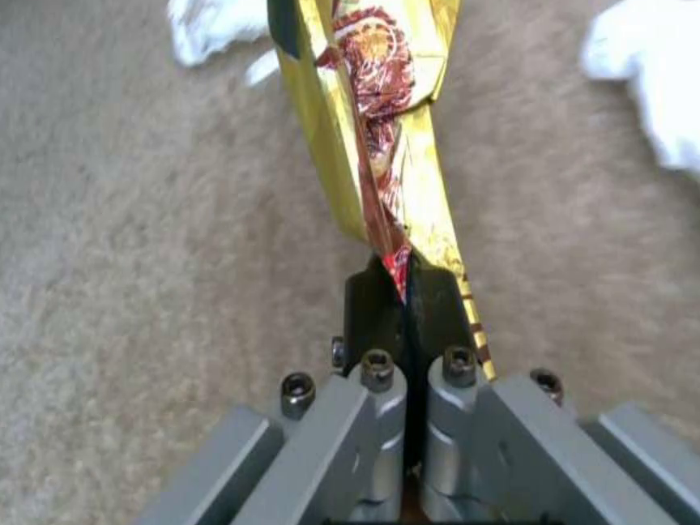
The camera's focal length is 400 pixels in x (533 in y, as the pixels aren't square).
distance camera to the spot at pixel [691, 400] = 11cm
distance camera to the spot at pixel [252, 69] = 19cm
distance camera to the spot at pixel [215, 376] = 15cm
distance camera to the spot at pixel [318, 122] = 12cm
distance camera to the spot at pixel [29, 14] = 23cm
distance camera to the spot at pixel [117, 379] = 16cm
